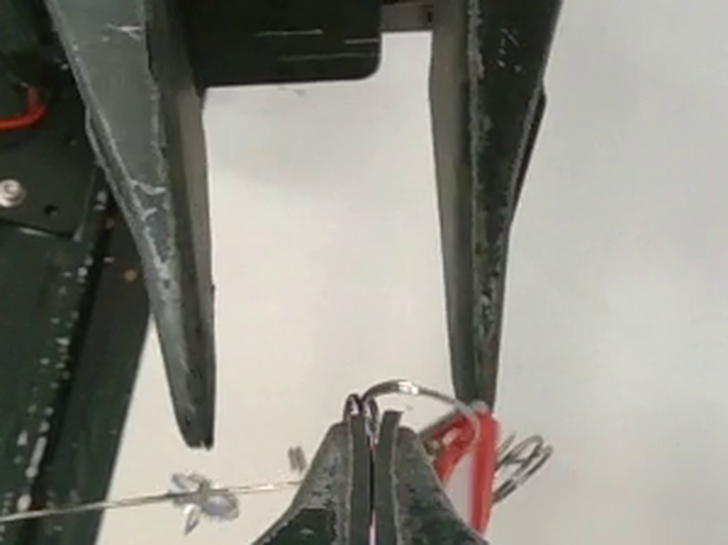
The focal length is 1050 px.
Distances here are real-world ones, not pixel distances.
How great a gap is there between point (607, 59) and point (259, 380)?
300mm

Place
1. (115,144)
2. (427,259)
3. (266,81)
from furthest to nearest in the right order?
(427,259), (266,81), (115,144)

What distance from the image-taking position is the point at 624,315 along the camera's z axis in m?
0.612

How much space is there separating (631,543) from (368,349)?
183mm

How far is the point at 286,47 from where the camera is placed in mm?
211

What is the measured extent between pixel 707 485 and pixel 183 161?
503 mm

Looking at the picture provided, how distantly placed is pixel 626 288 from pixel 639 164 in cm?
8.0

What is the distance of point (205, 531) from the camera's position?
1.710ft

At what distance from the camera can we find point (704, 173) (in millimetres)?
653

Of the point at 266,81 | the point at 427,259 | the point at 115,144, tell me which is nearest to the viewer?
the point at 115,144

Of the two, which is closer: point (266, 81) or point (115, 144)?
point (115, 144)

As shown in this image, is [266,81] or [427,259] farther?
[427,259]

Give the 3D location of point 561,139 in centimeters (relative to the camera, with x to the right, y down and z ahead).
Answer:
(11.9, -7.9, 63.3)

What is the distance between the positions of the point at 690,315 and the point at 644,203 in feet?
0.240

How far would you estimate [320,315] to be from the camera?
1.857 ft

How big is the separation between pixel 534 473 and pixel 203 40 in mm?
414

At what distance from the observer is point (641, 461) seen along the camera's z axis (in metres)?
0.589

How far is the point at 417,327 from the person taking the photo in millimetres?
577

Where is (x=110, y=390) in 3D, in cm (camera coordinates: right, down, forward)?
(-12.7, 6.0, 53.1)

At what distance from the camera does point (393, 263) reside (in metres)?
0.584

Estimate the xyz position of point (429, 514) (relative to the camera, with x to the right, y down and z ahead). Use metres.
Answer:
(0.007, 0.025, 0.106)

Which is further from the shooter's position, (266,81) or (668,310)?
(668,310)

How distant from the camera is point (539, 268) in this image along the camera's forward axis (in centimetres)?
60.6
